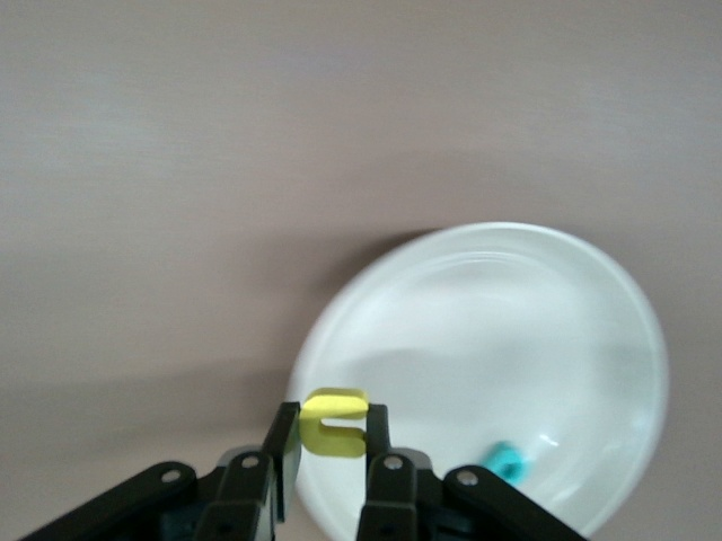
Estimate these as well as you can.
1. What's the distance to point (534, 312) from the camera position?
Around 23.7 centimeters.
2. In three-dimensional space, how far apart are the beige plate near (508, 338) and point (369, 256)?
I'd say 8.9 centimeters.
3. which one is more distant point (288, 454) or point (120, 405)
Point (120, 405) lies farther out.
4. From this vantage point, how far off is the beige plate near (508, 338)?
Approximately 23.8 centimeters.
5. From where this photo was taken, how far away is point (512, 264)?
Maybe 22.5 centimeters.
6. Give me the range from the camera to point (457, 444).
It's roughly 24.6 centimeters from the lens.
